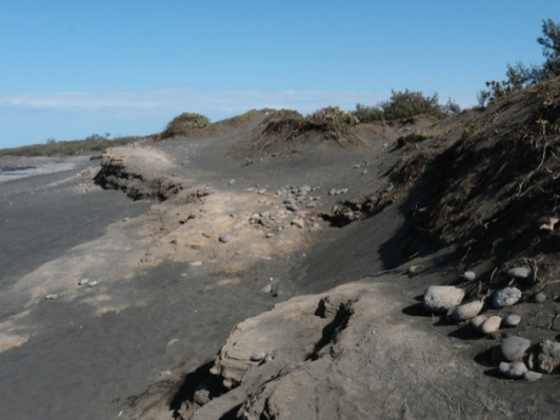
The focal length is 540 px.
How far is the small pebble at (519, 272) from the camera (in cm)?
489.5
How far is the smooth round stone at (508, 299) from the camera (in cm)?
462.1
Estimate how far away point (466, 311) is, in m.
4.64
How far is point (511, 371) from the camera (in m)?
3.66
